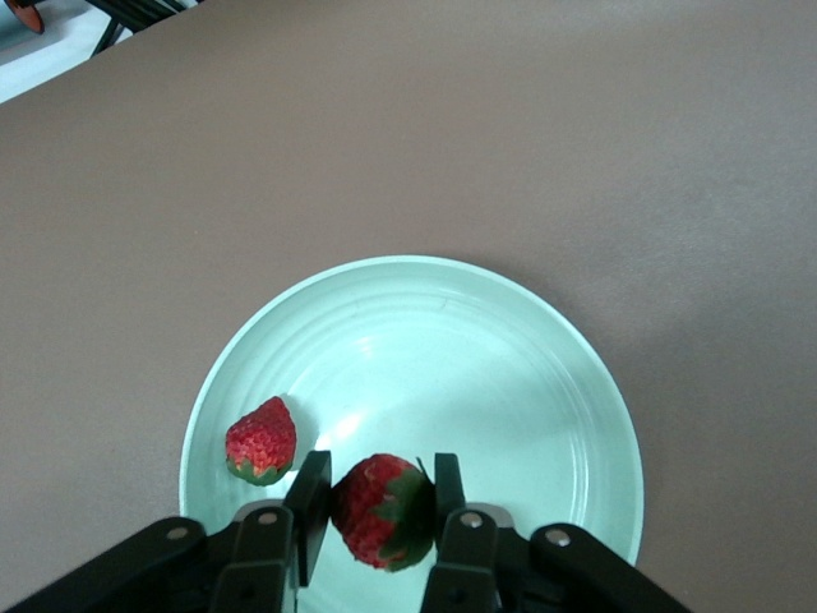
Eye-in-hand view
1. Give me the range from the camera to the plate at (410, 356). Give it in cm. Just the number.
23.7
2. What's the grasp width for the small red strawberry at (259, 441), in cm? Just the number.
3.3
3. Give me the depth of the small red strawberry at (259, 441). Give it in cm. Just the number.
21.4
